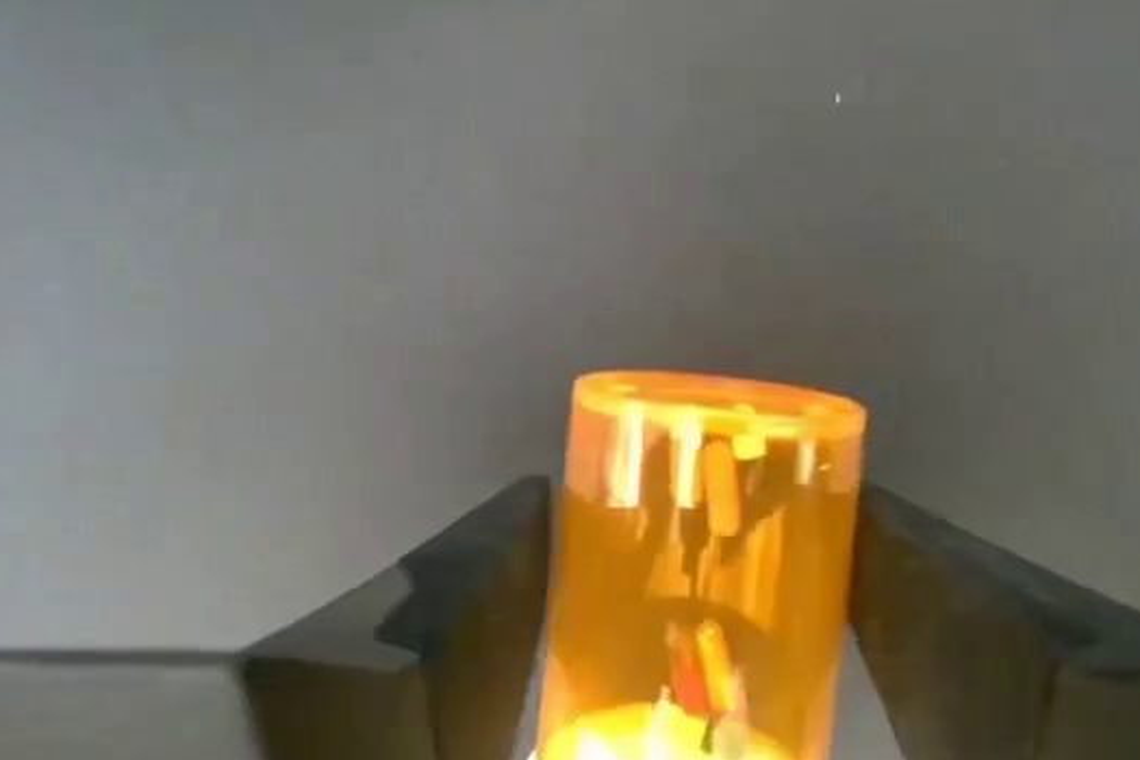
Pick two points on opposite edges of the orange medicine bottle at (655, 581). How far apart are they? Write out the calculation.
Real size ≈ 3.9 cm
Endpoints: (552, 568), (847, 606)
Apparent size = sqrt((847 - 552)^2 + (606 - 568)^2) = 297 px
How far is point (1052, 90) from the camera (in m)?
0.10
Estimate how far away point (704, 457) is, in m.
0.08
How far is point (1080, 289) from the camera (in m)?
0.11
